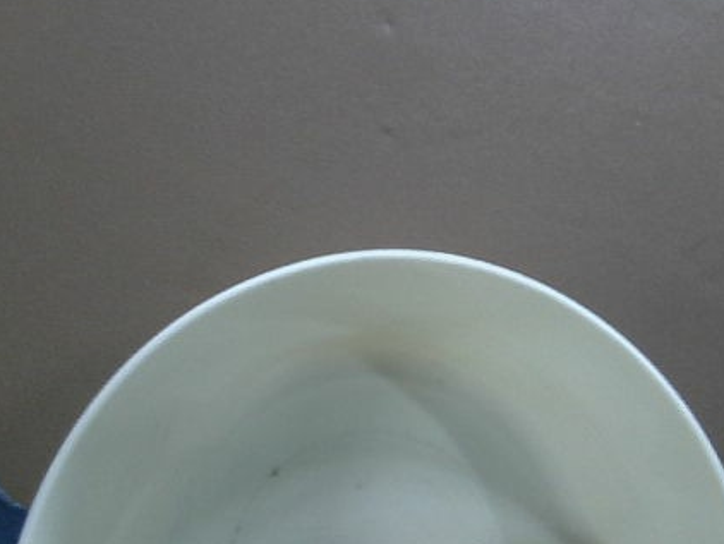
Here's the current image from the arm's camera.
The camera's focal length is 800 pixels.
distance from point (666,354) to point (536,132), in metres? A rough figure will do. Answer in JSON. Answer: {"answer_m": 0.06}
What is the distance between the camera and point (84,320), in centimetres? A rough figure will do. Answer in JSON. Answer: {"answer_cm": 18}
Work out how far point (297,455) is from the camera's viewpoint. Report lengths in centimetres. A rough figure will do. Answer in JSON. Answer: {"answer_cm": 17}
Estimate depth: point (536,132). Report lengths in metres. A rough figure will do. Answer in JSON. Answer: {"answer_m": 0.20}
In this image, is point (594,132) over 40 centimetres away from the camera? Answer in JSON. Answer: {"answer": false}
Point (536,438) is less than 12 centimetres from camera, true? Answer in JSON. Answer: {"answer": false}
